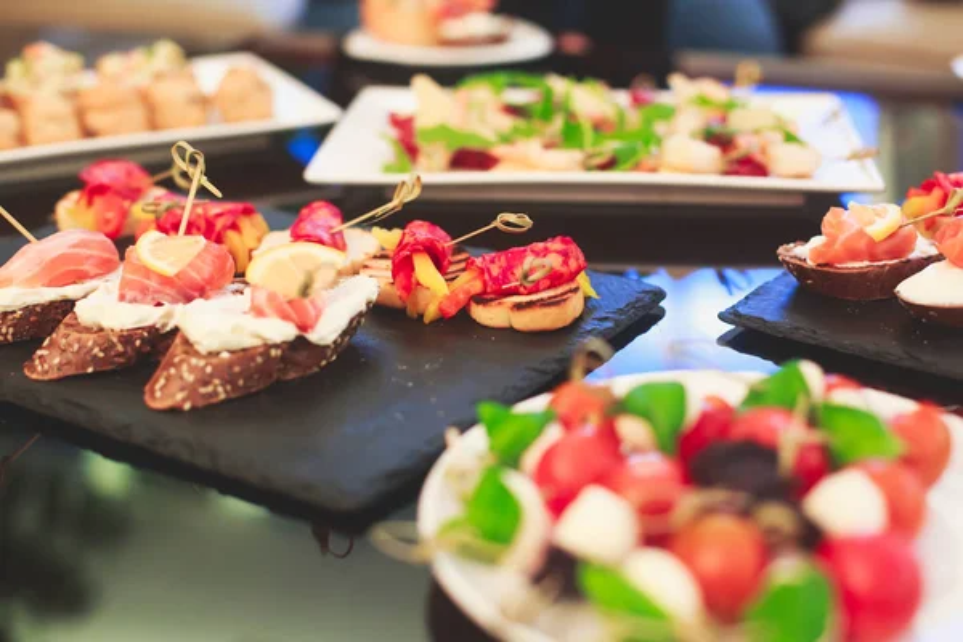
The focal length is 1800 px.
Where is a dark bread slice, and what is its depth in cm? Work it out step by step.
Position in the image: (236, 369)
Edges: (145, 390), (360, 326)
Size in the image = sqrt((360 - 145)**2 + (390 - 326)**2) = 224 px
Real size ~ 8.3 cm
Depth = focal length * real size / size in the image = 1800 * 8.3 / 224 = 66.7 cm
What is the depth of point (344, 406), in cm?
66.7
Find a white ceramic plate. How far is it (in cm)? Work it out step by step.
Position in the image: (373, 154)
Edges: (315, 154), (873, 164)
Size in the image = sqrt((873 - 315)**2 + (164 - 154)**2) = 558 px
Real size ~ 29.2 cm
Depth = focal length * real size / size in the image = 1800 * 29.2 / 558 = 94.2 cm
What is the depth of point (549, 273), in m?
0.732
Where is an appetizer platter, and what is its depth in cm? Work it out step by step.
Position in the image: (594, 140)
Edges: (334, 130), (869, 154)
Size in the image = sqrt((869 - 334)**2 + (154 - 130)**2) = 536 px
Real size ~ 29.2 cm
Depth = focal length * real size / size in the image = 1800 * 29.2 / 536 = 98.1 cm
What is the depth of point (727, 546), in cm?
50.3
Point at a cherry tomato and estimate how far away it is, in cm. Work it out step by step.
Position in the image: (723, 560)
Edges: (707, 517), (742, 610)
Size in the image = sqrt((742 - 707)**2 + (610 - 517)**2) = 99 px
Real size ~ 2.8 cm
Depth = focal length * real size / size in the image = 1800 * 2.8 / 99 = 50.9 cm
